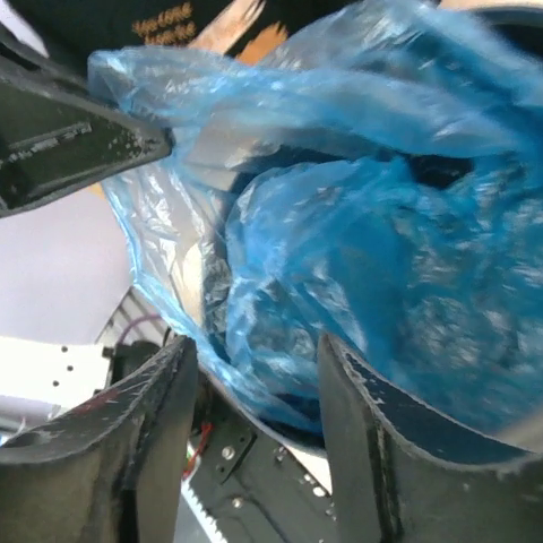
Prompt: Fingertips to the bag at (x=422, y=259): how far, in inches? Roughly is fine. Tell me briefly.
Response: From the fingertips, the distance to the bag at (x=422, y=259) comes to 4 inches.

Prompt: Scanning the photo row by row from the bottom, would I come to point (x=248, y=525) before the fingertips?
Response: Yes.

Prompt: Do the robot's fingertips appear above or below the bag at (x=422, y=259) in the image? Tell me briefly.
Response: The robot's fingertips appear below the bag at (x=422, y=259) in the image.

